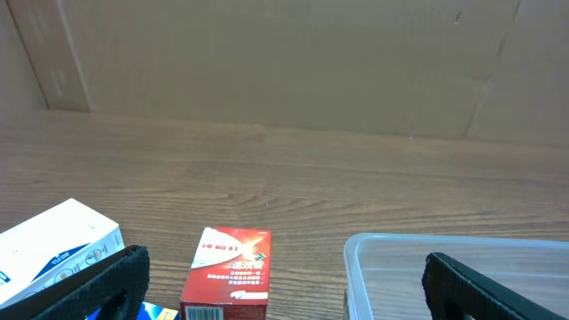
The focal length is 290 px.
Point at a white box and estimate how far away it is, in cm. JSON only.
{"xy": [54, 249], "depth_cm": 25.7}
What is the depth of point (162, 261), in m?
0.296
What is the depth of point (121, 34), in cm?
53.2
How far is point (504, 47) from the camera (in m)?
0.535
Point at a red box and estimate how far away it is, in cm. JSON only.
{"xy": [227, 276], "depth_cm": 25.5}
